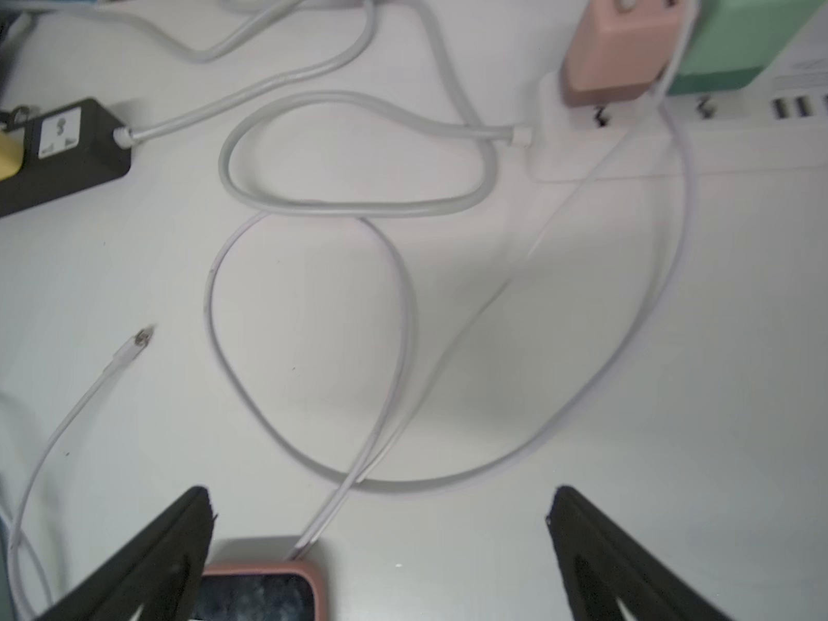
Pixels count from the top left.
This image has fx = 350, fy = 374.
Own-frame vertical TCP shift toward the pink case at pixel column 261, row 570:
down
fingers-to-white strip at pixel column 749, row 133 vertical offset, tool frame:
up 8 cm
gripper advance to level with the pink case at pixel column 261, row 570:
4 cm
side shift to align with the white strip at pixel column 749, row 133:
right 19 cm
